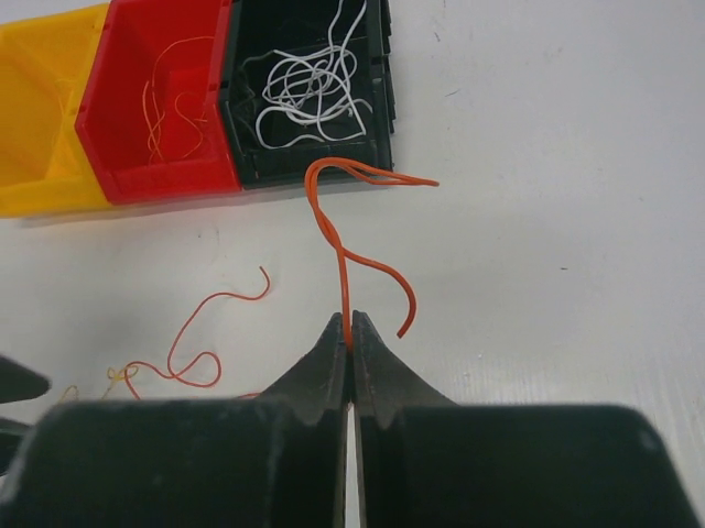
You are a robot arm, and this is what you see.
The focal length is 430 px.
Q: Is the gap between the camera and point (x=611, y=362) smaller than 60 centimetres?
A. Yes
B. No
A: A
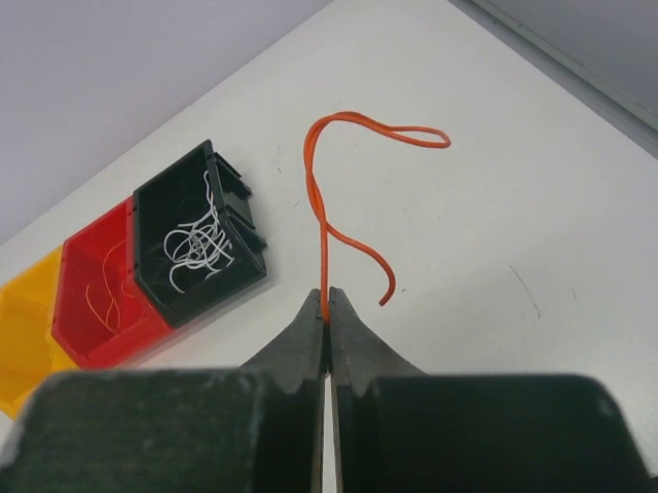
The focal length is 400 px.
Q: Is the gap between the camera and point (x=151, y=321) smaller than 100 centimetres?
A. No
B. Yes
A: B
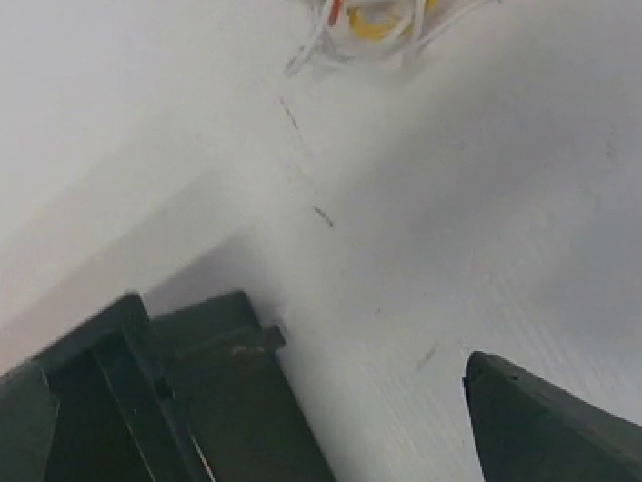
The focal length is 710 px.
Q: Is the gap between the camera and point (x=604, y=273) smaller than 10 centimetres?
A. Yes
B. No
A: B
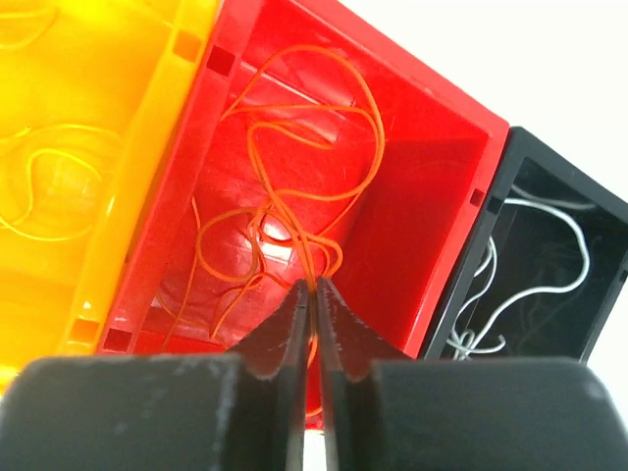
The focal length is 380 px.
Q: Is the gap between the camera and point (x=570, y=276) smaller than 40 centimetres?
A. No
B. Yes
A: B
